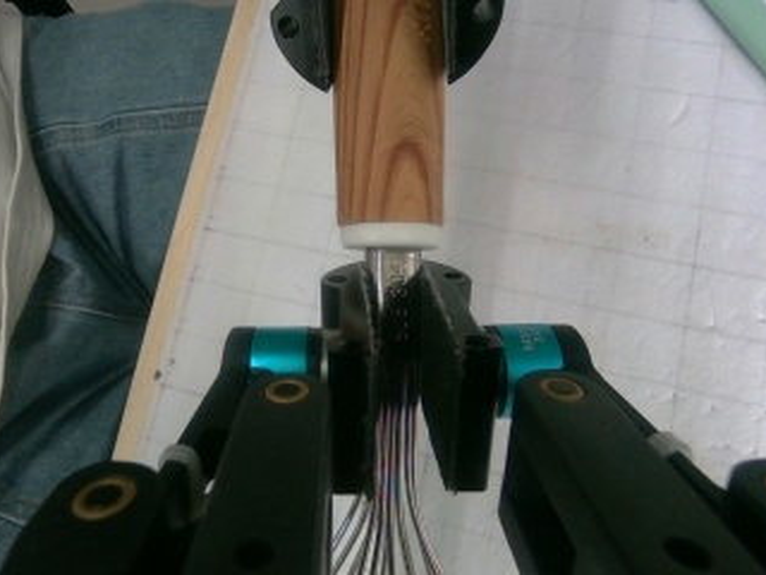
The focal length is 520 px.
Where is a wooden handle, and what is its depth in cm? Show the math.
Location: (388, 77)
Opposite edges: (336, 112), (444, 112)
Size in pixels = 444 - 336 = 108 px
Physical size ≈ 1.7 cm
Depth = focal length · physical size / size in pixels = 520 · 1.7 / 108 = 8.2 cm
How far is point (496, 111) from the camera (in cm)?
18.5
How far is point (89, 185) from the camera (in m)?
0.293
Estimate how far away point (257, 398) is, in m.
0.065
